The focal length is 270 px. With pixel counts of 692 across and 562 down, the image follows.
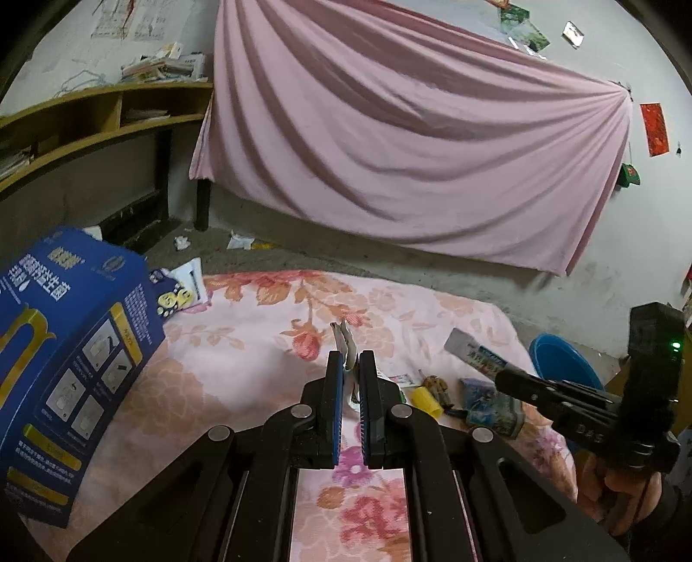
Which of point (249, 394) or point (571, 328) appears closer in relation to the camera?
point (249, 394)

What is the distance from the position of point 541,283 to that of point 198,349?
1.538 metres

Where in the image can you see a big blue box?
(65, 368)

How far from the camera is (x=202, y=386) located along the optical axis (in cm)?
15.0

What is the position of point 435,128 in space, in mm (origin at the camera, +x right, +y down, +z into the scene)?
(323, -599, 806)

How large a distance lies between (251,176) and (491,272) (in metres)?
1.171

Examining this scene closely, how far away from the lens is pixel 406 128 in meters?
0.827

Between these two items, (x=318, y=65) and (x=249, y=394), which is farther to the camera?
(x=318, y=65)

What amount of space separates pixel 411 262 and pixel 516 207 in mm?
550

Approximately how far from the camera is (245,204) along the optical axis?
1.111m

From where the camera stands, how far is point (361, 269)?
4.115ft

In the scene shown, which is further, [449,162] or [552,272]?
[552,272]

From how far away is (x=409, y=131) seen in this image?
2.726 ft

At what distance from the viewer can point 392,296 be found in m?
0.310

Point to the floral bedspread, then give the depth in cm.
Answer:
(242, 346), 19.2 cm

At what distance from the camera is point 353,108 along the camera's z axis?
799 millimetres

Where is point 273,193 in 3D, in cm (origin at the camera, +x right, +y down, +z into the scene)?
(-28.5, -37.8, 94.2)

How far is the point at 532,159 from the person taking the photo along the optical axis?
2.610 feet

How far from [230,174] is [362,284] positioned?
0.895 m
